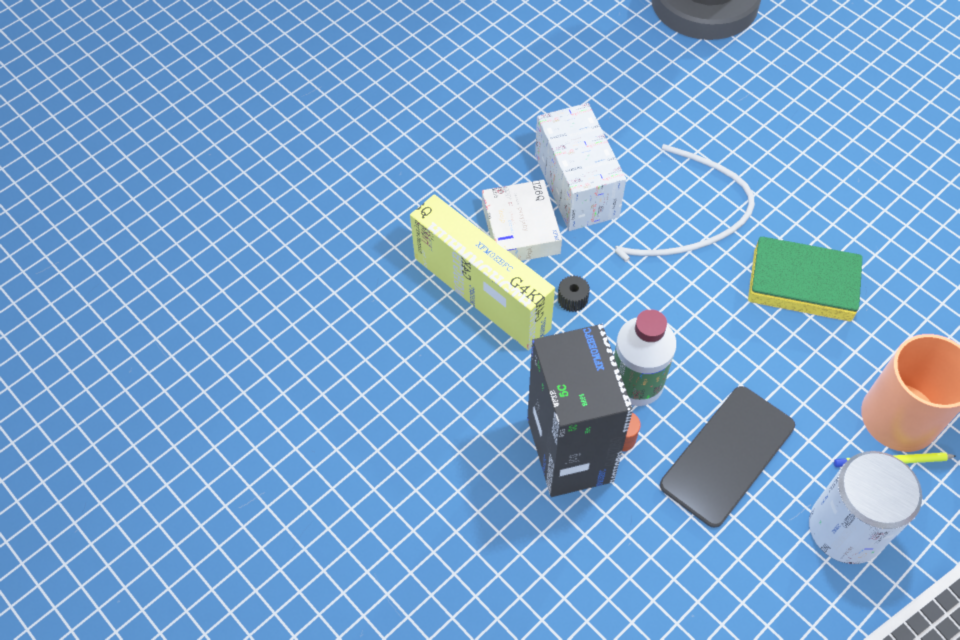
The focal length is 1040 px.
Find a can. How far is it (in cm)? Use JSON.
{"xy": [865, 507], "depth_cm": 92.5}
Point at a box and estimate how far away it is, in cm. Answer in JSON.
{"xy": [482, 271], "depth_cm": 108.5}
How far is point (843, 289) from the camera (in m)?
1.138
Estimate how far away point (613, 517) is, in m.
1.038
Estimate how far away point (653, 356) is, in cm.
102.0
